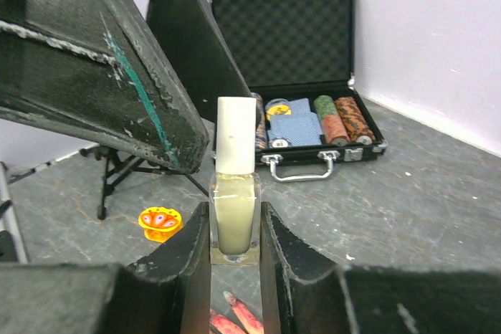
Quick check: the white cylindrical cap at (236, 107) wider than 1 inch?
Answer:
no
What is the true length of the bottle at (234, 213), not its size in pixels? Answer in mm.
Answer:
It measures roughly 65 millimeters.
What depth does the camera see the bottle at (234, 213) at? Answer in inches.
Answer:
About 5 inches.
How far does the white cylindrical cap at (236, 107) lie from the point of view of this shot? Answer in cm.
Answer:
It's 12 centimeters away.
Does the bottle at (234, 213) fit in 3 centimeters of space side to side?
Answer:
yes
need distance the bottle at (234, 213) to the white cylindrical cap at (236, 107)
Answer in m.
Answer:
It comes to 0.04 meters.
